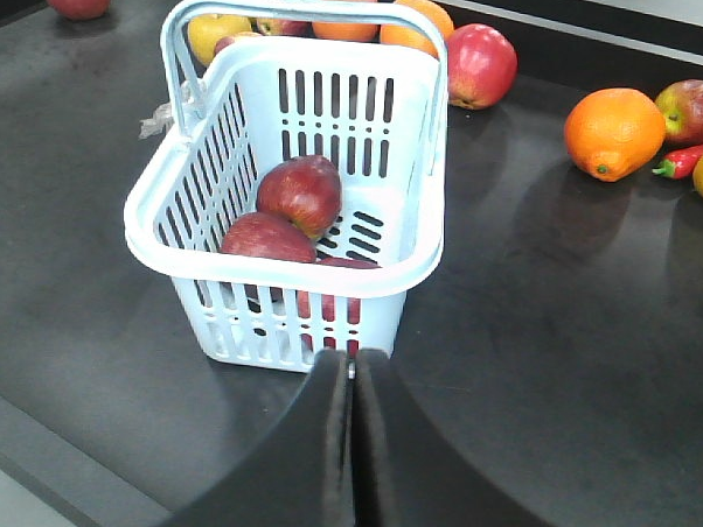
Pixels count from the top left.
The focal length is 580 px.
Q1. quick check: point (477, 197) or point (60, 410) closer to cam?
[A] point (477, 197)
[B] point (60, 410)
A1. [B] point (60, 410)

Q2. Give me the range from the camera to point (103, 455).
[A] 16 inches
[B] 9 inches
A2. [A] 16 inches

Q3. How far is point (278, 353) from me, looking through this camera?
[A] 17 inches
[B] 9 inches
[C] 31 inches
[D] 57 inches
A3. [A] 17 inches

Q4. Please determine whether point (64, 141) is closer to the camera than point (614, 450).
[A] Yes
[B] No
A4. [B] No

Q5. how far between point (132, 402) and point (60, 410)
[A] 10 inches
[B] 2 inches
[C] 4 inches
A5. [B] 2 inches

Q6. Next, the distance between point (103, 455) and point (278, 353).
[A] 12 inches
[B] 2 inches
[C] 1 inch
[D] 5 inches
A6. [D] 5 inches

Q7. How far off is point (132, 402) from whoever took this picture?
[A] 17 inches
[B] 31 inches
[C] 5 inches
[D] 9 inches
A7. [A] 17 inches

